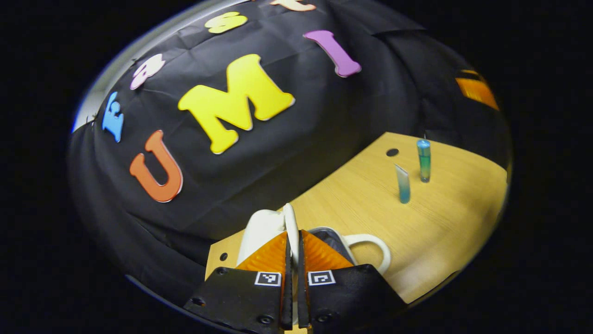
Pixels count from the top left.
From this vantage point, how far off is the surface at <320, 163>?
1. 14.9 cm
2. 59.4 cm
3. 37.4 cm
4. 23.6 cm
2
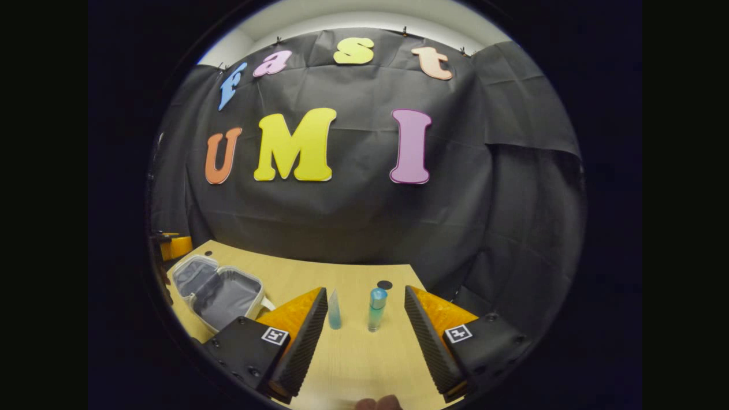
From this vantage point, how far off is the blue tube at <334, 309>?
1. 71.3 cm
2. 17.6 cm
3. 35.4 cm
3
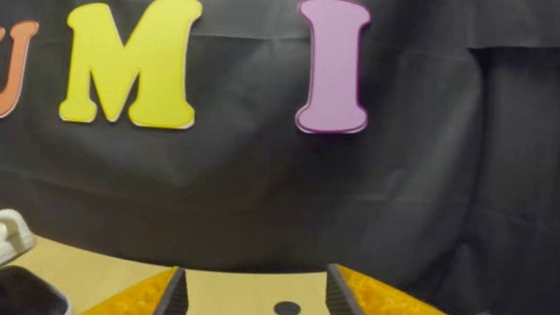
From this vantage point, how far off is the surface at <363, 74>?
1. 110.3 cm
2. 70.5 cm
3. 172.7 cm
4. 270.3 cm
2
